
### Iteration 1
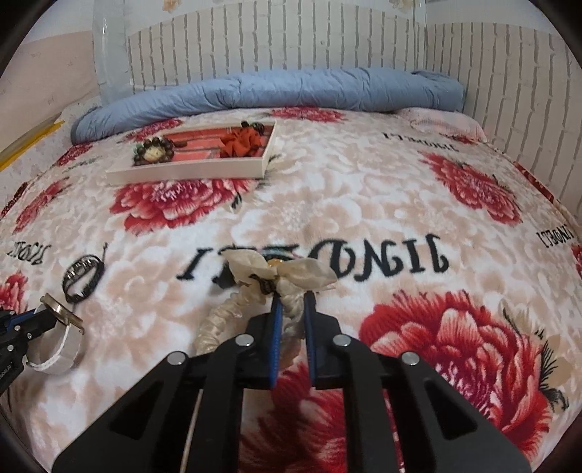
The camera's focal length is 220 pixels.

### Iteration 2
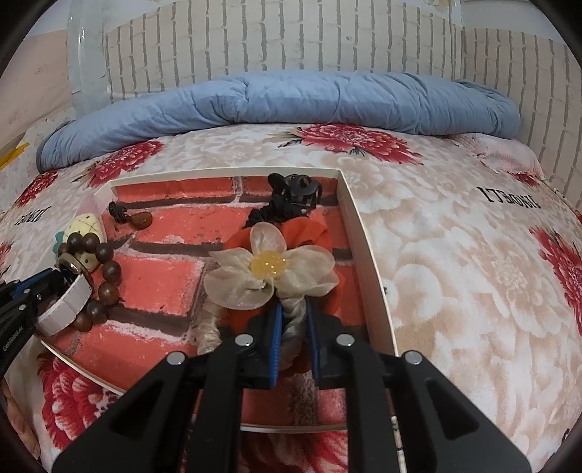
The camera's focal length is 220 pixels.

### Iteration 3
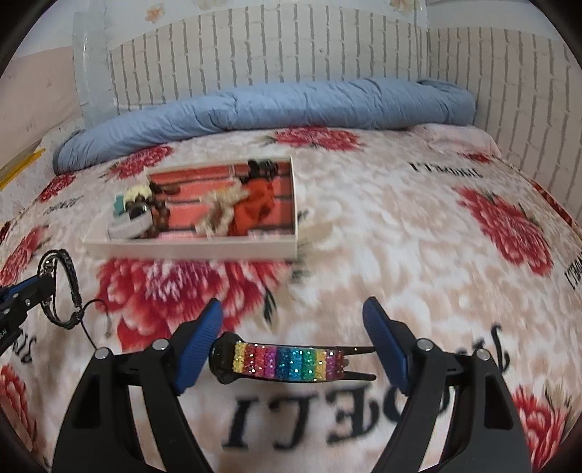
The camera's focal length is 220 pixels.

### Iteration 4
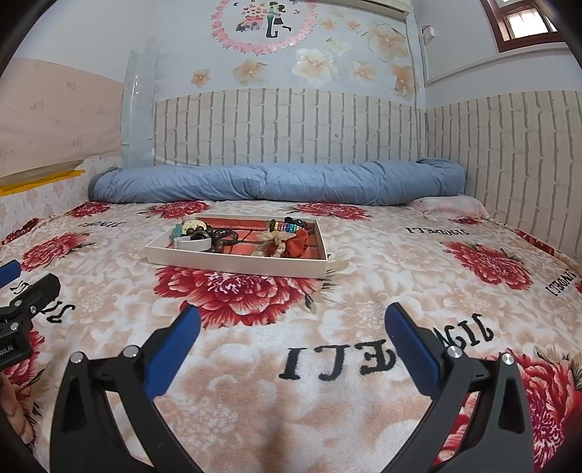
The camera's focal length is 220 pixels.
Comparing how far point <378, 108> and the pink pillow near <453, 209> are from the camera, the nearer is the pink pillow near <453, 209>.
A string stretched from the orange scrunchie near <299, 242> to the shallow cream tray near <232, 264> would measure 12 centimetres.
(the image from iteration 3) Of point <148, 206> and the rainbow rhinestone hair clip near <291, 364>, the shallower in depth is the rainbow rhinestone hair clip near <291, 364>.
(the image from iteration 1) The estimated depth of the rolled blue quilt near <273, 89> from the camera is 72 centimetres.
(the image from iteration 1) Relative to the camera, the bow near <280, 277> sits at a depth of 12 centimetres.
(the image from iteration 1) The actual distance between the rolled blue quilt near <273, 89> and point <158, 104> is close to 50 centimetres.
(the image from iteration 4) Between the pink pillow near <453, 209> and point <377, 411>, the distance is 96 centimetres.
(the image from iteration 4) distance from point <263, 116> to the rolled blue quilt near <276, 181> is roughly 57 centimetres
